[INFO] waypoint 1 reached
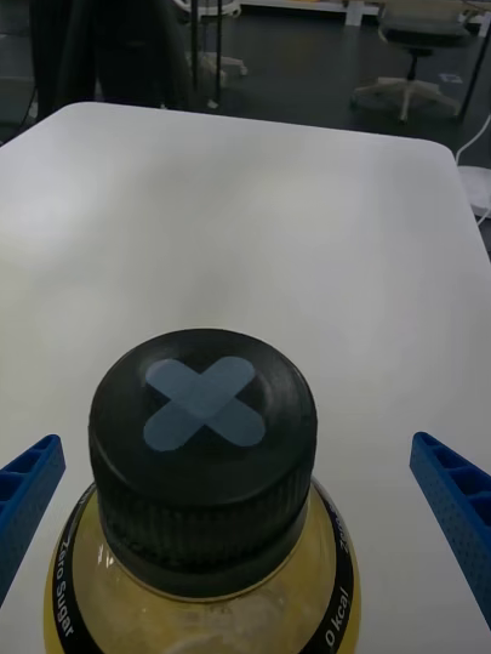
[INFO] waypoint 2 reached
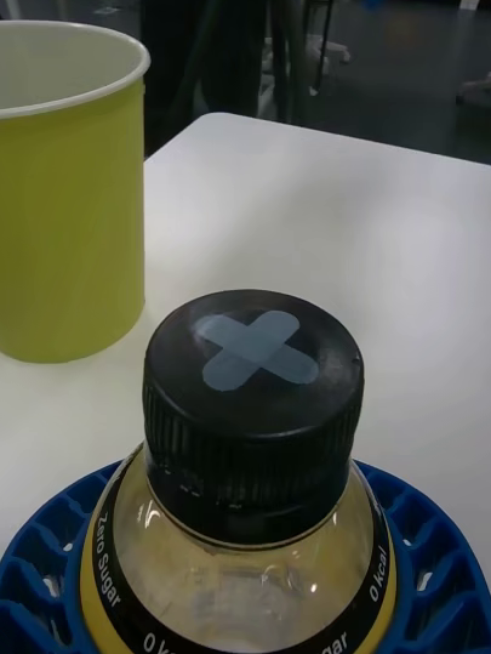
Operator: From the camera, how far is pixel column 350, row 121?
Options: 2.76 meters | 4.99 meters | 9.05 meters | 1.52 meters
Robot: 2.76 meters
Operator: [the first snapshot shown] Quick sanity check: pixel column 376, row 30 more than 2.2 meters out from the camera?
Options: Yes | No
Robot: Yes
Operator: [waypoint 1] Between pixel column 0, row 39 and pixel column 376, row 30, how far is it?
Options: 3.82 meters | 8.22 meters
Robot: 3.82 meters
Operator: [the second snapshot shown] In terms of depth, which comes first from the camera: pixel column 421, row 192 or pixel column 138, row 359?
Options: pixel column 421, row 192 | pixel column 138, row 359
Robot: pixel column 138, row 359
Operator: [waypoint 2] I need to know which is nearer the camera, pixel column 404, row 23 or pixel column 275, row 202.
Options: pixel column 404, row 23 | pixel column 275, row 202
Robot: pixel column 275, row 202
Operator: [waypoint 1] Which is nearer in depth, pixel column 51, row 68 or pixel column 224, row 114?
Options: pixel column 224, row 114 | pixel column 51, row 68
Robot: pixel column 51, row 68
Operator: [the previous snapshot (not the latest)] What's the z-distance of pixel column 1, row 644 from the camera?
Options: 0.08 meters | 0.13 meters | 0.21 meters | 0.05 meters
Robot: 0.21 meters
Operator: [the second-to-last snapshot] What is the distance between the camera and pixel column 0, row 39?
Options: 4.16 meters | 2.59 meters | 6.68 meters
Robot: 4.16 meters
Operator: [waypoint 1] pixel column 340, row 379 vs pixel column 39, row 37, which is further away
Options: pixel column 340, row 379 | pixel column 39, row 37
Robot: pixel column 39, row 37
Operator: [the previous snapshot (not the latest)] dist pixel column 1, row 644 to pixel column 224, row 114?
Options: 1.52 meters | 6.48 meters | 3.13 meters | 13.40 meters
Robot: 3.13 meters
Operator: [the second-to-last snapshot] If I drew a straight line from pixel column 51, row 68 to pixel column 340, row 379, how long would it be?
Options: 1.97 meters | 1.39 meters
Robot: 1.39 meters
